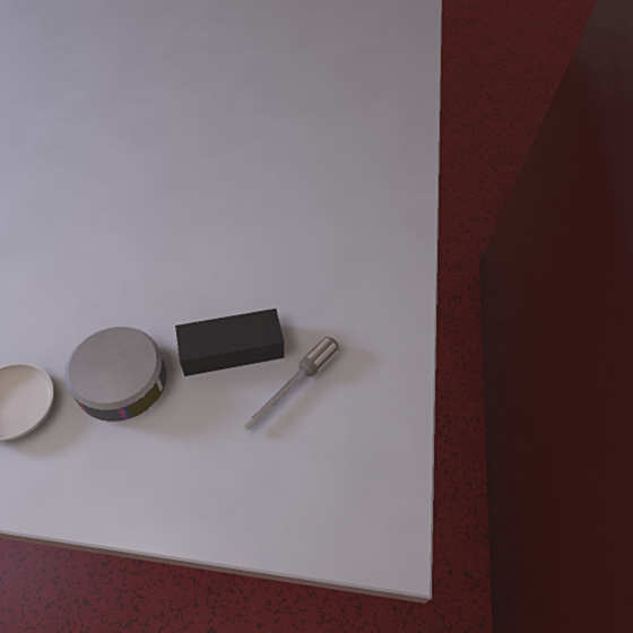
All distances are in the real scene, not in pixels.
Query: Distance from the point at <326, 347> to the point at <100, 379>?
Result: Around 20.8 cm.
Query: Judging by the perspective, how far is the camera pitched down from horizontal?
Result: Around 56°.
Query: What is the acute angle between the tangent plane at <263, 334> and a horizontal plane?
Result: Around 0°.
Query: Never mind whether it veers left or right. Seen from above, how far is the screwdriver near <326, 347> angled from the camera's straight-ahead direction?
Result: Around 37°.
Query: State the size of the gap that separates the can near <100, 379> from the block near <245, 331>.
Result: Around 1.5 cm.
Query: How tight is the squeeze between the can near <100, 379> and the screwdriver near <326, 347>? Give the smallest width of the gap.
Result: Around 8.5 cm.
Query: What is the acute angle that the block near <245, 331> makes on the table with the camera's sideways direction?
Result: Around 13°.
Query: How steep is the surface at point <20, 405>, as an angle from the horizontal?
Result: Around 0°.
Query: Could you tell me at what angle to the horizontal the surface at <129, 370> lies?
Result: Around 0°.
